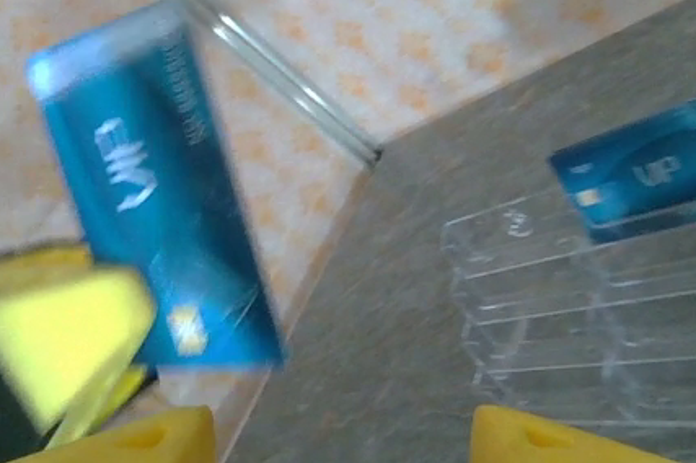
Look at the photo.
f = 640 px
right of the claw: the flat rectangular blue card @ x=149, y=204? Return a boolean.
false

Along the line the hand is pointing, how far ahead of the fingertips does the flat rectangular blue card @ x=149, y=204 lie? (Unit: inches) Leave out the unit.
2.7

